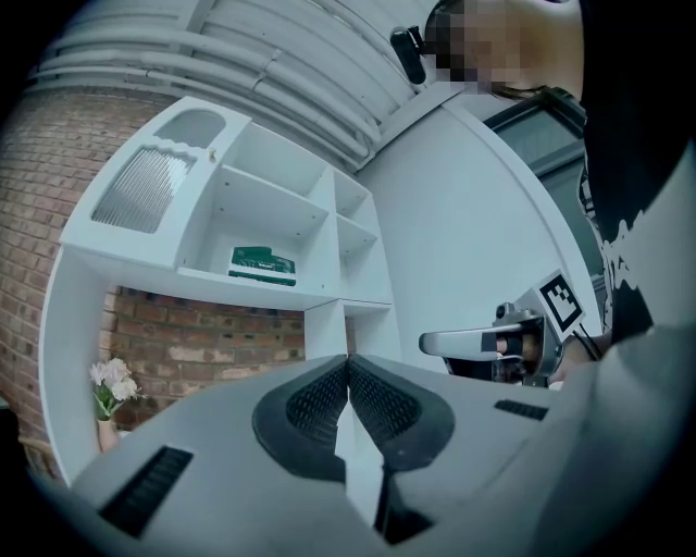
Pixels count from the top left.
I'd like the distance from the camera to the pack located at <261, 265>.
A. 36.0 cm
B. 56.9 cm
Answer: A.
